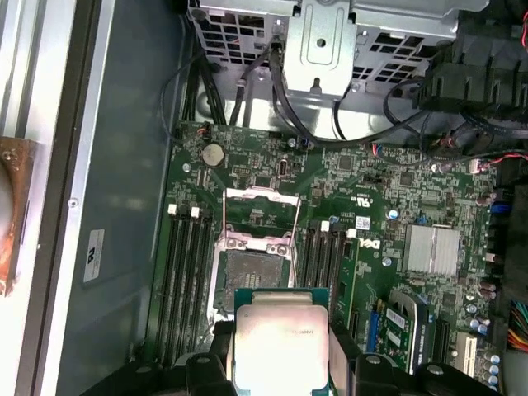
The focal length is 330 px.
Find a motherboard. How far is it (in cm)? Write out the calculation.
Location: (266, 209)
Endpoints: (158, 241), (483, 277)
Size in the image = sqrt((483 - 158)^2 + (277 - 241)^2) = 327 px
Physical size ≈ 30.2 cm
Depth = focal length * physical size / size in the image = 330 * 30.2 / 327 = 30.5 cm
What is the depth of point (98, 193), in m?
0.183
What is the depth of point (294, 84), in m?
0.226
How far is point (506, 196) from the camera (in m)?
0.291
